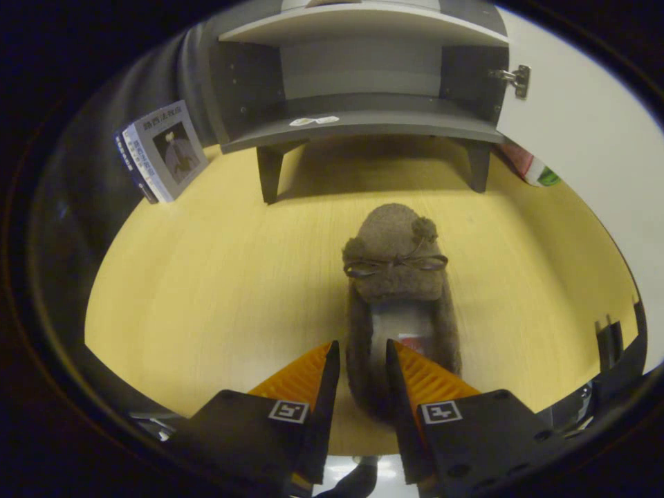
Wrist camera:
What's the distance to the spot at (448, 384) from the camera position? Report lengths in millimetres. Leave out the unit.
77
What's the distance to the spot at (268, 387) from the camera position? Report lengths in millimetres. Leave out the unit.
87
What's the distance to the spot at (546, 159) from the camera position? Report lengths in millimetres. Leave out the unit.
134
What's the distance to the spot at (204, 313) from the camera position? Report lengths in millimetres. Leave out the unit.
222
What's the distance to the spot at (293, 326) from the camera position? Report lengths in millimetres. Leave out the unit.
200
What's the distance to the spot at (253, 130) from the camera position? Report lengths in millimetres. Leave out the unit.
240
